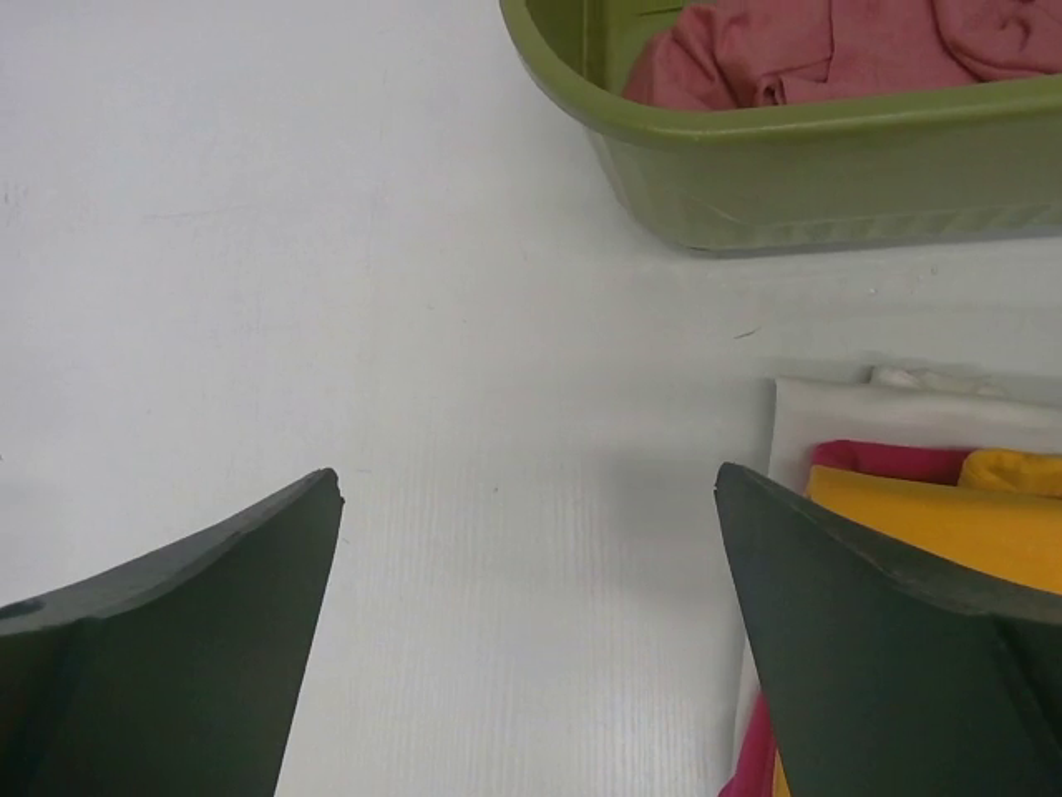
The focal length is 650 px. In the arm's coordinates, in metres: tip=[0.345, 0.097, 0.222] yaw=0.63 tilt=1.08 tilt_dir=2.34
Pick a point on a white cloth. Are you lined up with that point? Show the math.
White cloth: pixel (830, 412)
Going straight down, the gripper lands at: (631, 506)
Gap right in the image ≈ 0.095 m
Gap up in the image ≈ 0.041 m
Image right, in the arm's axes = (cos(yaw), sin(yaw)) = (cos(0.63), sin(0.63)) = (0.808, 0.589)
Image up, in the arm's axes = (-sin(yaw), cos(yaw)) = (-0.589, 0.808)
Move = gap right * image right + gap up * image up = 0.095 * (0.808, 0.589) + 0.041 * (-0.589, 0.808) = (0.053, 0.089) m
New position = tip + move = (0.345, 0.097) + (0.053, 0.089) = (0.398, 0.186) m
Distance to move = sqrt(0.053^2 + 0.089^2) = 0.104 m
Lined up (within 0.02 m)? 0.104 >= 0.02, so no
